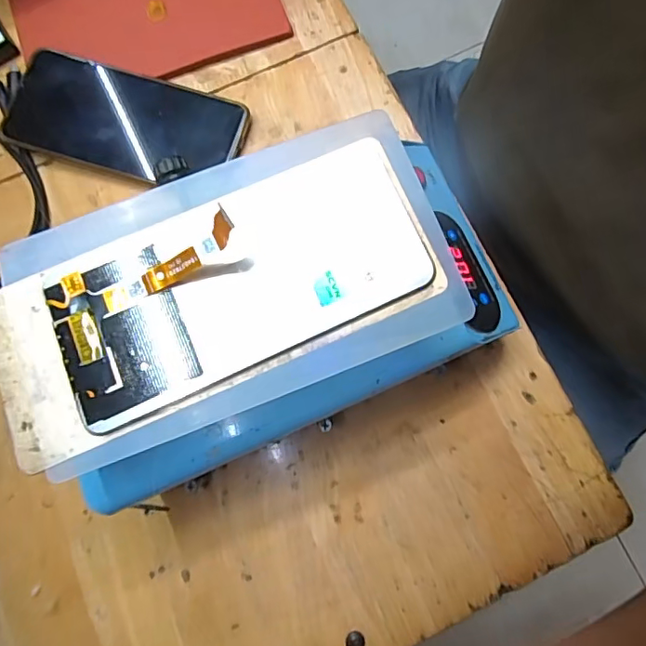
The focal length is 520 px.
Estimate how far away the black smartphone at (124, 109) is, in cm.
37.8
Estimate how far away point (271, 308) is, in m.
0.205
